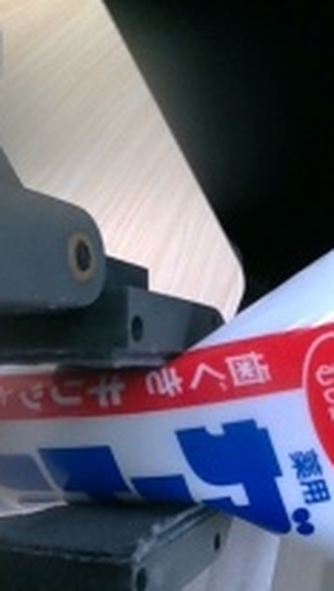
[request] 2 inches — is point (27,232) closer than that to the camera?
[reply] No
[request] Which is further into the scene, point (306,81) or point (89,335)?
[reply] Point (306,81)
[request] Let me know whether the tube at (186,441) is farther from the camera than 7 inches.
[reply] No
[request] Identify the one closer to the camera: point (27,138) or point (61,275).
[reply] Point (61,275)
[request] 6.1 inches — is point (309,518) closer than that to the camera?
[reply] Yes
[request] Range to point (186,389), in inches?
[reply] About 3.3 inches
